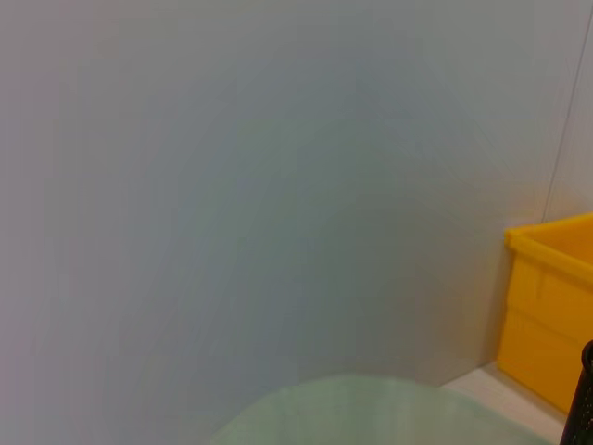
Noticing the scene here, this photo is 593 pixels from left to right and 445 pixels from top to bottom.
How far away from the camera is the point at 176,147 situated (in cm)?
24.8

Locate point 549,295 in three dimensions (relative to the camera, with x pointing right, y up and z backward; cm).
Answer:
(18.6, -5.1, -40.8)

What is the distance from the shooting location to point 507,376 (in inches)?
18.02

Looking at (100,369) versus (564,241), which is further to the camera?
(564,241)

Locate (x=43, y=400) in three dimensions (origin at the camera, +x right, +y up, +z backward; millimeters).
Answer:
(-109, -78, -252)

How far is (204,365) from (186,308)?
0.126ft

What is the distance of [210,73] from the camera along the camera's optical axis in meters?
0.245

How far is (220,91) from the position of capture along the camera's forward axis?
25.1cm

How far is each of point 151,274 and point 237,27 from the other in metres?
0.117

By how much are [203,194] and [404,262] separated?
15.9 cm

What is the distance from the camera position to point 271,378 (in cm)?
33.1

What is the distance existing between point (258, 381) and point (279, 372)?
0.048 feet

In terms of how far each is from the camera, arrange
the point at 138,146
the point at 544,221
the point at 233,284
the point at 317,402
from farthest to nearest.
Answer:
the point at 544,221 → the point at 317,402 → the point at 233,284 → the point at 138,146

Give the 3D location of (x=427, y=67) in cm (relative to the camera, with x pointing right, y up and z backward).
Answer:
(7.8, 8.9, -32.1)

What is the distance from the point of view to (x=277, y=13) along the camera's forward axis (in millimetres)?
255

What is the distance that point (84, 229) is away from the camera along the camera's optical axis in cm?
23.6

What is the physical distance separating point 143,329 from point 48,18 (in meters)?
0.141

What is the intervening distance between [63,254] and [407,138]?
0.650 ft

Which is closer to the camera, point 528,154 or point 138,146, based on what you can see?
point 138,146

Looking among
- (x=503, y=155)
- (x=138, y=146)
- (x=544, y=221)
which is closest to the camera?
(x=138, y=146)

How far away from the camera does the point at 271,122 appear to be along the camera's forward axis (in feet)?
0.892

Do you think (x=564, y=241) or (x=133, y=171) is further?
(x=564, y=241)

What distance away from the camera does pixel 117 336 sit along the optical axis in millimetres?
262
